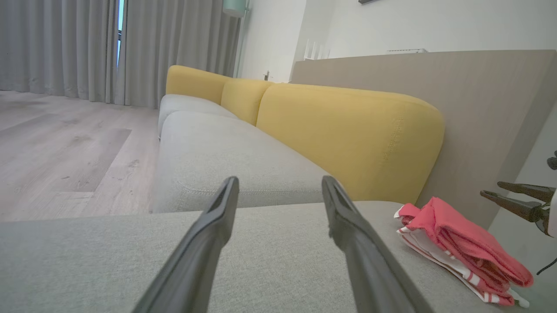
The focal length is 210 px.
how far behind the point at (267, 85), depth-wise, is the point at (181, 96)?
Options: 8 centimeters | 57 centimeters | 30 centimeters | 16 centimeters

57 centimeters

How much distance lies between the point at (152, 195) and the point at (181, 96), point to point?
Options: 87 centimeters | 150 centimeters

150 centimeters

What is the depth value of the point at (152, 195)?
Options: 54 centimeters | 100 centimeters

100 centimeters

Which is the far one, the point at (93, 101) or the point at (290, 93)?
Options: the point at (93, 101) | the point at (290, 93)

the point at (93, 101)

